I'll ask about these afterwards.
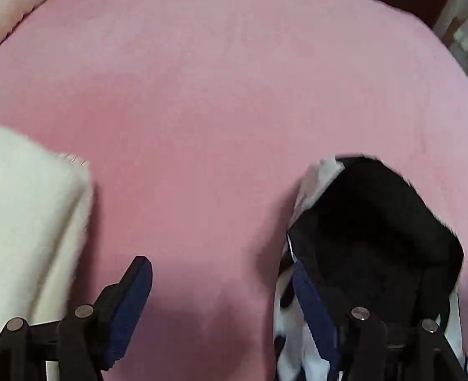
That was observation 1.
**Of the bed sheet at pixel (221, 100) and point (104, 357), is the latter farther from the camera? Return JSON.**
{"value": false}

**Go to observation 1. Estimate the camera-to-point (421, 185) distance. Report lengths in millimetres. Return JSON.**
{"value_mm": 305}

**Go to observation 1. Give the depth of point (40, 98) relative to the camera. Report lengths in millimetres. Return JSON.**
{"value_mm": 339}

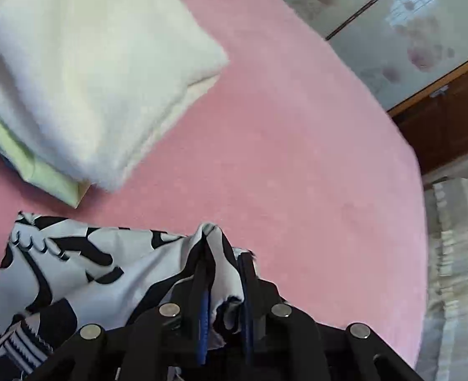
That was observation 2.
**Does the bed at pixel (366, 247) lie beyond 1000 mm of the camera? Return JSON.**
{"value": false}

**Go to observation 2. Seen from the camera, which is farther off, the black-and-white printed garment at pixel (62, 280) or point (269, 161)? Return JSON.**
{"value": "point (269, 161)"}

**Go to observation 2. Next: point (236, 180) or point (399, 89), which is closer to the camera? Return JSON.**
{"value": "point (236, 180)"}

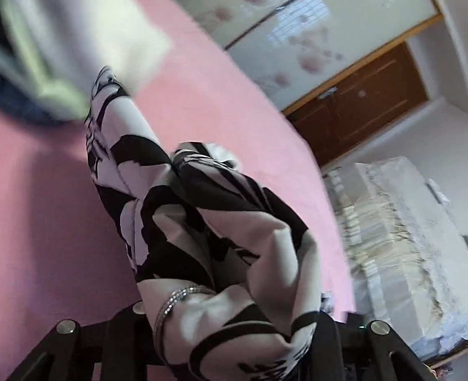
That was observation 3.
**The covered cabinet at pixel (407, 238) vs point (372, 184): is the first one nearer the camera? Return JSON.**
{"value": true}

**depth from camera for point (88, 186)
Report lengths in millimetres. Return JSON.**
{"value_mm": 178}

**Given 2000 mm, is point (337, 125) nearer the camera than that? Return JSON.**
{"value": false}

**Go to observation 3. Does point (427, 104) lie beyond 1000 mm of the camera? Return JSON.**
{"value": true}

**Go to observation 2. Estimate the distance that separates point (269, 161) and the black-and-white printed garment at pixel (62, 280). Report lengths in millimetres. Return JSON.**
{"value_mm": 331}

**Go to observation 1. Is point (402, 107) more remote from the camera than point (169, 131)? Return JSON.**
{"value": true}

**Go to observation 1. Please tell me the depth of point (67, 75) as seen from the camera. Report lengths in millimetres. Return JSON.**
{"value_mm": 365}

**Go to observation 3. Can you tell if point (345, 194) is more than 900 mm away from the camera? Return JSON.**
{"value": true}

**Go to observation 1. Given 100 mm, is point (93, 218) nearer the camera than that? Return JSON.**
{"value": false}

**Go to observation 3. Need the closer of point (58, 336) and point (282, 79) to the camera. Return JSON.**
{"value": "point (58, 336)"}

